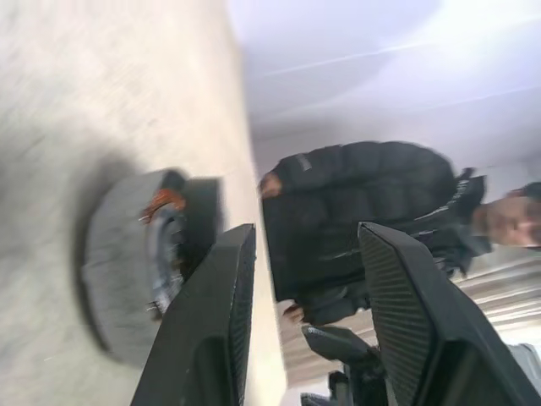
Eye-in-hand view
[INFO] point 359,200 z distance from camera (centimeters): 93
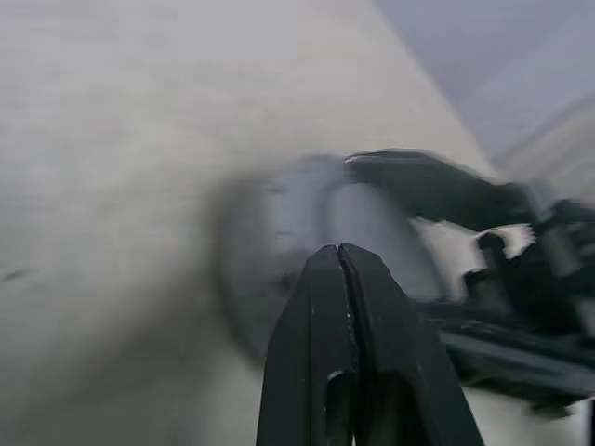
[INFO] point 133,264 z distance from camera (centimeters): 11
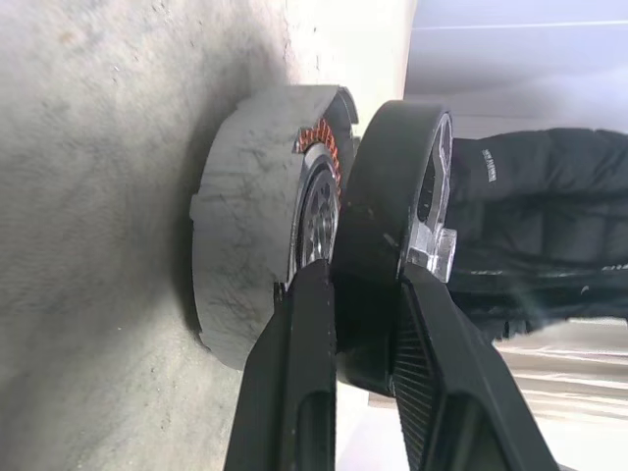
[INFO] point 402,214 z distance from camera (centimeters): 8
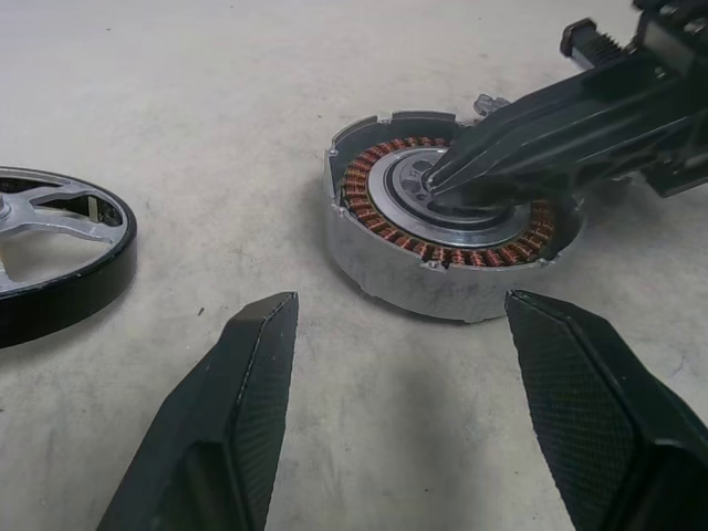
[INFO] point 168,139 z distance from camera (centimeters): 20
